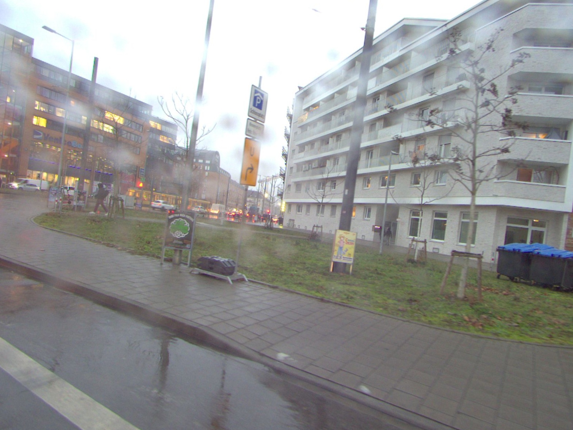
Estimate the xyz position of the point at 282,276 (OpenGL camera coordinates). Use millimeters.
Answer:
(-93, -1442, -8683)

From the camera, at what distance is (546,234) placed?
23.8m

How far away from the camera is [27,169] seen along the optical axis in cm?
7924

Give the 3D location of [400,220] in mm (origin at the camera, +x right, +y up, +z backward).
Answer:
(10392, -532, -32476)

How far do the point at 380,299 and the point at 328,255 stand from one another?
7.11 metres

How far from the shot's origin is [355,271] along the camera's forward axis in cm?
1108

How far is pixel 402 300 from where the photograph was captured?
7660 millimetres

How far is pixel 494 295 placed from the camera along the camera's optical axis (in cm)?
968

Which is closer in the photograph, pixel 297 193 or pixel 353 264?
pixel 353 264

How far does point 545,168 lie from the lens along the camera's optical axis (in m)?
23.7

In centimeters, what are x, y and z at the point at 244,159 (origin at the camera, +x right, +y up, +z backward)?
(-82, 103, -707)

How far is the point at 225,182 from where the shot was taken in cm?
716

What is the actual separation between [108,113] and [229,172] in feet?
42.9

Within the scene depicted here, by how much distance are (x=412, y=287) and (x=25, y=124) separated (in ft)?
302

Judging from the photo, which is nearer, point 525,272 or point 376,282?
point 376,282

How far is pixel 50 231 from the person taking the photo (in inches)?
446

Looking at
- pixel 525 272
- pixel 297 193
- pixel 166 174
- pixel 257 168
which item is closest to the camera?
pixel 257 168

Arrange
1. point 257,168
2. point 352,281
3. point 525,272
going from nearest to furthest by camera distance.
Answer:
1. point 257,168
2. point 352,281
3. point 525,272

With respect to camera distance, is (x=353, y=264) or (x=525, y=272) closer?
(x=353, y=264)

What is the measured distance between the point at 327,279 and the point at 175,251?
3.80m

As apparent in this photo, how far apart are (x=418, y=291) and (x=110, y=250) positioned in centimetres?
791

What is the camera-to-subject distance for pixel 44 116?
8110 centimetres

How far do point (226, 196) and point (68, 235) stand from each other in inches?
262
